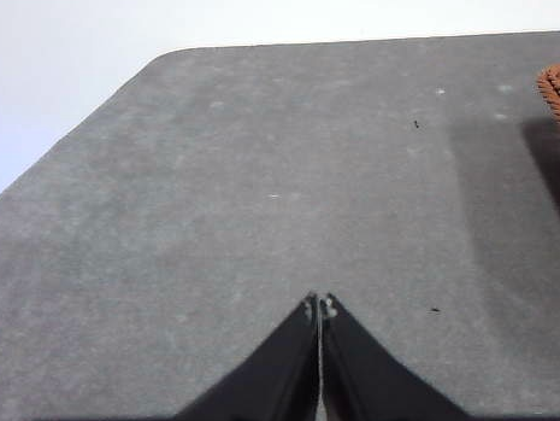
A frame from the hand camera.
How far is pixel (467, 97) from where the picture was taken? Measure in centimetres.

About 53 centimetres.

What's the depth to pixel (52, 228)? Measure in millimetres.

About 408 millimetres.

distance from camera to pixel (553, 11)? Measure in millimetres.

About 670 millimetres.

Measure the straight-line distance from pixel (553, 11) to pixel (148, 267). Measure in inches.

About 24 inches.

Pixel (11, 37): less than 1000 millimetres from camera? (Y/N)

Y.

